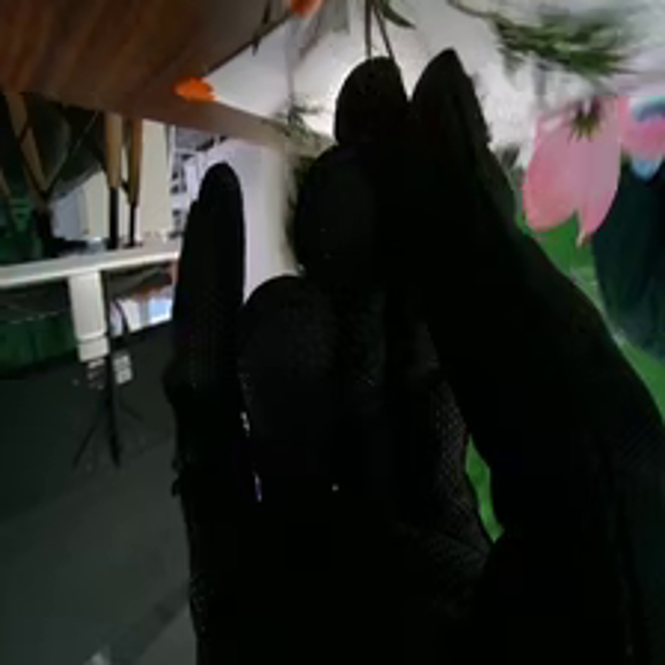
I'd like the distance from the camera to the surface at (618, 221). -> About 700 millimeters
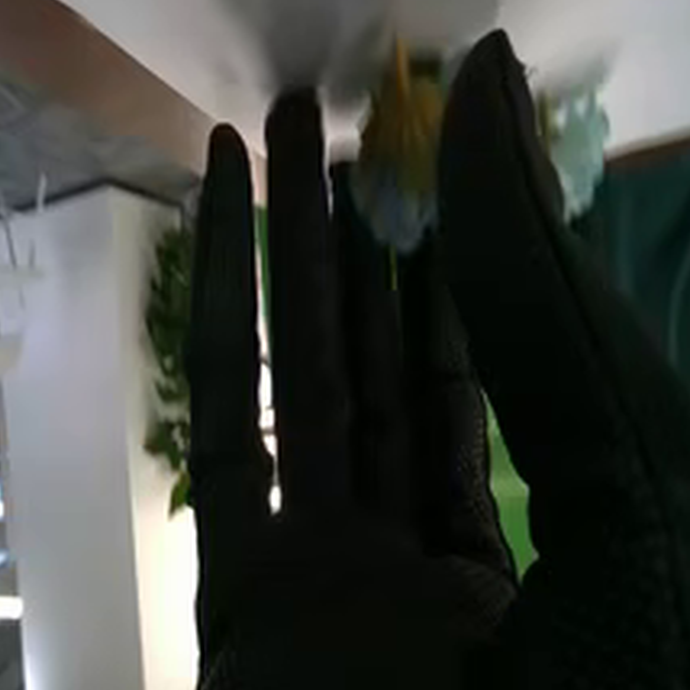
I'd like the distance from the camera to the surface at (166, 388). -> About 2367 millimeters
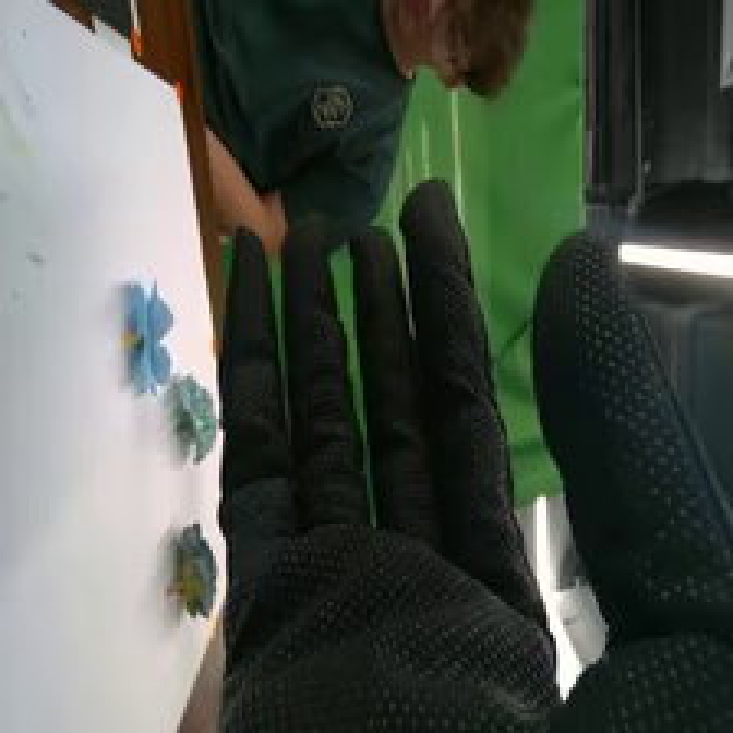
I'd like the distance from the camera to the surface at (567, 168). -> About 1234 millimeters
